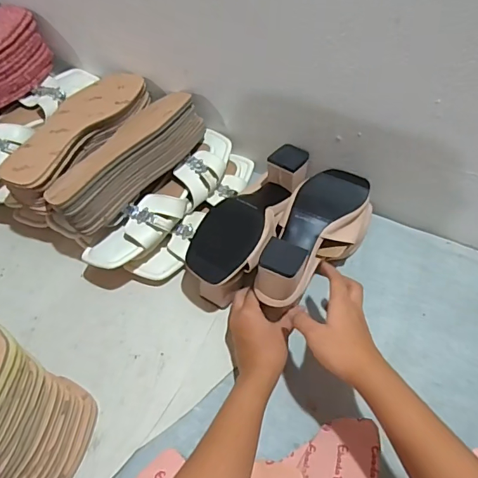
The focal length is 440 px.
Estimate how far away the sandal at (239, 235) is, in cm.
60.8
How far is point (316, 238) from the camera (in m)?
0.54
